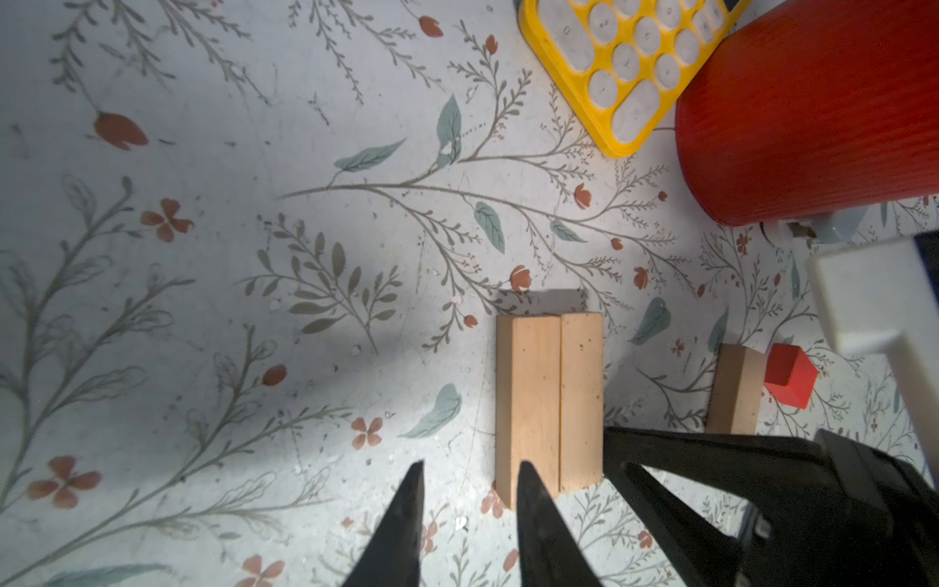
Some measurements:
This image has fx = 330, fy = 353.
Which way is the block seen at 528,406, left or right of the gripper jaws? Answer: Should be right.
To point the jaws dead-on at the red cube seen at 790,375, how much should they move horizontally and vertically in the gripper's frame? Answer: The gripper should go 21.6cm right and 5.7cm down.
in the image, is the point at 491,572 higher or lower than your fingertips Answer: In the image, the point at 491,572 appears lower than the fingertips.
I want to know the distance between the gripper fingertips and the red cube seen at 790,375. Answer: My estimate: 24.9cm.
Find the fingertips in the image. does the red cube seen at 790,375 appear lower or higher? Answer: The red cube seen at 790,375 is higher in the image.
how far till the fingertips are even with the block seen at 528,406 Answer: It's 4.2cm.
